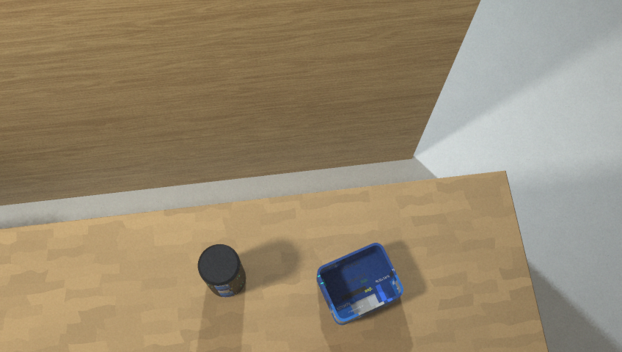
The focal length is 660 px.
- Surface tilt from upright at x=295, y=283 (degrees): 90
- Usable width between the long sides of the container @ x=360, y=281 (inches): 3.6
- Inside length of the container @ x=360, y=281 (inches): 4.4
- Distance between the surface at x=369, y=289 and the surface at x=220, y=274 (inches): 10.6
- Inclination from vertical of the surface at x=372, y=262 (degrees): 90
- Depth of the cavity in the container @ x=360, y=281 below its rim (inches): 1.8
